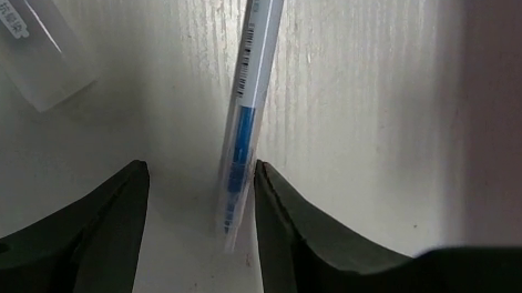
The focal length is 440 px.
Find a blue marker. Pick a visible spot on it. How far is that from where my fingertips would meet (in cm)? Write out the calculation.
Where the fingertips would meet: pixel (200, 171), depth ≈ 14.9 cm
Blue marker: pixel (258, 44), depth ≈ 14.6 cm
Ahead = object depth - fingertip depth = 14.6 - 14.9 = -0.3 cm
Right of the fingertips ≈ 2.0 cm
Down from the fingertips ≈ -4.3 cm
Distance = √(ahead² + right² + down²) = √((-0.3)² + 2.0² + (-4.3)²) = 4.8 cm
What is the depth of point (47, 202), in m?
0.148
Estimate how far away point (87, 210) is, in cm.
9.8
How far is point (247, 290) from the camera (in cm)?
16.5
